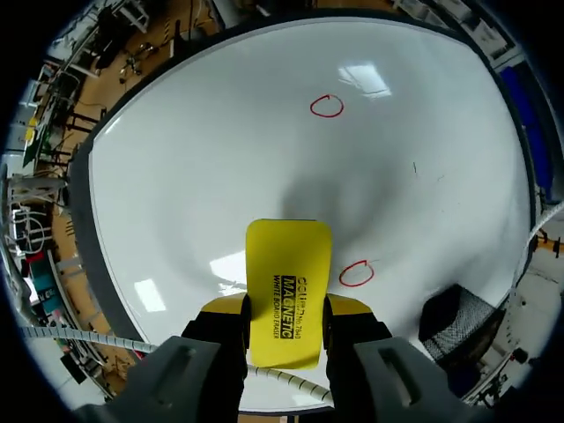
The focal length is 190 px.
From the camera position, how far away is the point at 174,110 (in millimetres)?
166

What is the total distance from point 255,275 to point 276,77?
0.188 metres

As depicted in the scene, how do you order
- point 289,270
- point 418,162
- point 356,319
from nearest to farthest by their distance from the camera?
point 356,319, point 289,270, point 418,162

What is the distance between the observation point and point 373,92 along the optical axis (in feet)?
0.498

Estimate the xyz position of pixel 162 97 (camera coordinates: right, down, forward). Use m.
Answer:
(-0.163, -0.155, 0.166)

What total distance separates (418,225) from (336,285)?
4.22 inches

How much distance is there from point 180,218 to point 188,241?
2.5 centimetres

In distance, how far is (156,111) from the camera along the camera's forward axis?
0.168m

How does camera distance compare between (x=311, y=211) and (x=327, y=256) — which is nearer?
(x=327, y=256)

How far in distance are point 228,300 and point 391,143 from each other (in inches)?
7.59

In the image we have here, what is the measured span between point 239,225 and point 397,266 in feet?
0.544

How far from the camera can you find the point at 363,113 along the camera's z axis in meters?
0.155

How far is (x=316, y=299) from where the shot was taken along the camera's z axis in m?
0.093

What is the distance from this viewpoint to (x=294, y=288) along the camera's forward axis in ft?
0.308

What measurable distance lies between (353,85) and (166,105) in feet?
0.727

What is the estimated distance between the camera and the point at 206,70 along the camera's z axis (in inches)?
6.31

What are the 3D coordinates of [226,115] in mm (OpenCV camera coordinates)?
(-61, -103, 164)

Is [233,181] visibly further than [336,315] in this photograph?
Yes

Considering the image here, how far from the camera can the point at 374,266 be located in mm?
166

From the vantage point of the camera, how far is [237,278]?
0.175m

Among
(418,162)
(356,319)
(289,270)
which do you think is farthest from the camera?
(418,162)

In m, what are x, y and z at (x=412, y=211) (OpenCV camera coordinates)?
(0.130, -0.005, 0.159)

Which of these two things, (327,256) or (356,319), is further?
(327,256)
